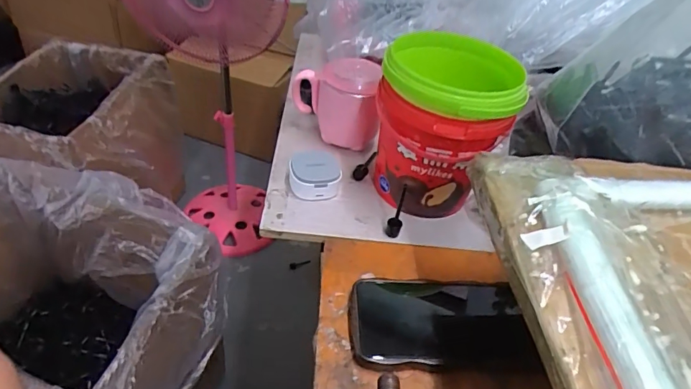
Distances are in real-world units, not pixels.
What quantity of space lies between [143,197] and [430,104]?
27.03 inches

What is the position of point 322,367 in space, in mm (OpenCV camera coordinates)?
(-18, 130, 349)

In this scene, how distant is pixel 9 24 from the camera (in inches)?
65.86

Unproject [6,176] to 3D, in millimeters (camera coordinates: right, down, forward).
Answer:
(-594, -31, 811)

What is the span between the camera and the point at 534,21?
501mm

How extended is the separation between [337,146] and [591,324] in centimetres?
38.1

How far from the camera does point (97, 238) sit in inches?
30.53

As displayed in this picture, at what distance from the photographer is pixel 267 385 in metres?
1.124

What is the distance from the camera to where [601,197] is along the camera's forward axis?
299 millimetres

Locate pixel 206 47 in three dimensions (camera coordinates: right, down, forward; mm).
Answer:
(-303, -322, 1009)

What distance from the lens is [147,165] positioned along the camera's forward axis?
1104 mm

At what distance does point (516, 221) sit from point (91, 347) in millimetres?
909

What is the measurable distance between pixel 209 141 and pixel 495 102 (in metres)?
1.443

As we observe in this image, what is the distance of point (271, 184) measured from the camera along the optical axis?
1.637 feet

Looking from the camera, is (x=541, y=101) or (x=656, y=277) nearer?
(x=656, y=277)

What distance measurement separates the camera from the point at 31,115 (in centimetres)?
114.6

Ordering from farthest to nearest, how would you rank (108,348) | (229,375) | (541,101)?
1. (229,375)
2. (108,348)
3. (541,101)

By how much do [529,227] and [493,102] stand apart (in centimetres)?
14.0

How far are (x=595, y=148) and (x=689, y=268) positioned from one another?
0.455 ft

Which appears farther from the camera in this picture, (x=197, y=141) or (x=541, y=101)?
(x=197, y=141)

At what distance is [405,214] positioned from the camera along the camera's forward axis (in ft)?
1.588

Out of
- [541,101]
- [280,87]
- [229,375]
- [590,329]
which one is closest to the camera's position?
[590,329]

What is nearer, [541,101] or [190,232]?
[541,101]
